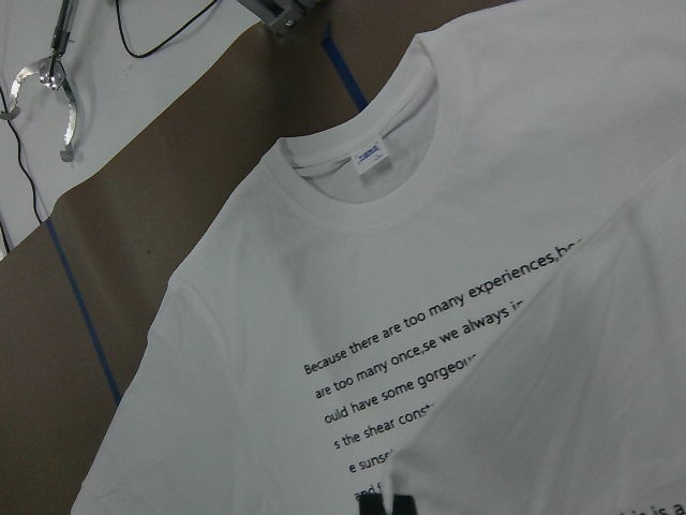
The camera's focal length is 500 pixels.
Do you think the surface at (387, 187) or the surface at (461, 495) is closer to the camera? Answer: the surface at (461, 495)
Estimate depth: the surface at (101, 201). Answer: ~0.548 m
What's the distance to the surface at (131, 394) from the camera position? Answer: ~0.505 m
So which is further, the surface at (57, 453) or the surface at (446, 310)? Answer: the surface at (57, 453)
